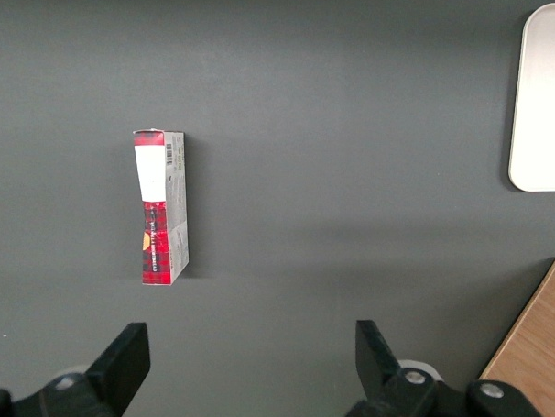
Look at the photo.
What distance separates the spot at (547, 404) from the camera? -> around 50.5 cm
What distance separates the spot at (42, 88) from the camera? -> around 51.4 cm
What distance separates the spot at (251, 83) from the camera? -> around 51.8 cm
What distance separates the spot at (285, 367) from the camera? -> around 60.5 cm
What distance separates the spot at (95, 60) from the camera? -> around 50.9 cm
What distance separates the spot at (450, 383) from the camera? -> around 65.3 cm
